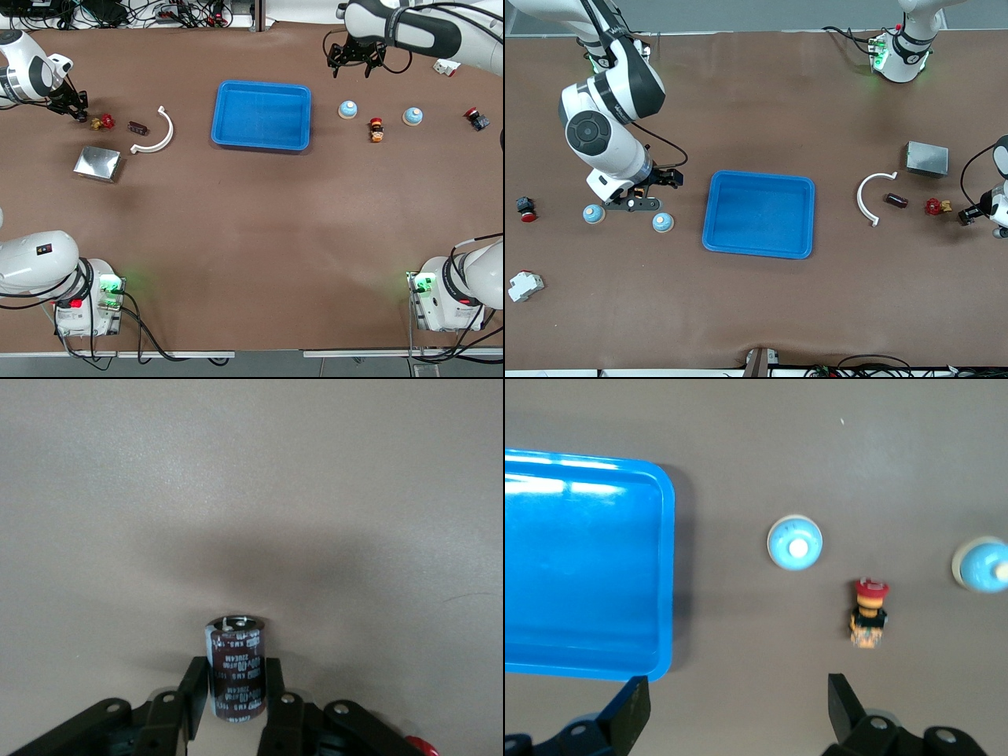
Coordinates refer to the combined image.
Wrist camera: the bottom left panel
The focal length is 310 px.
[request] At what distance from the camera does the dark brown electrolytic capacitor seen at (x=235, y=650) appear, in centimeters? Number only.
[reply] 14.3
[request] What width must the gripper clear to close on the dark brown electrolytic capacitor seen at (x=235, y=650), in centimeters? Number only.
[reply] 2.7
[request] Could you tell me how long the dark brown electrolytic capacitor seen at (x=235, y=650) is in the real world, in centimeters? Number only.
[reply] 5.3
